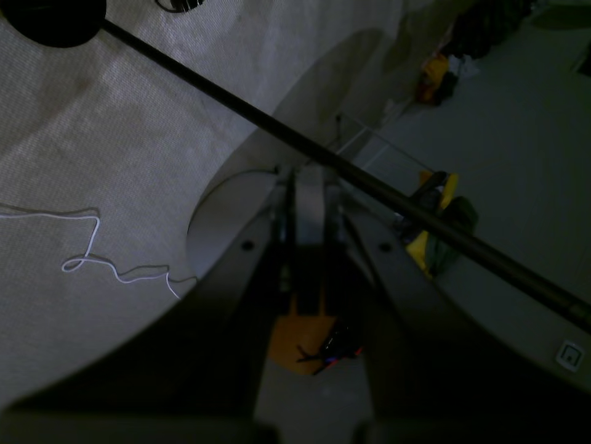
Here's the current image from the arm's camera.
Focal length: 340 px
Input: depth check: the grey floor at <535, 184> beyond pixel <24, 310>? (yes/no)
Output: Yes
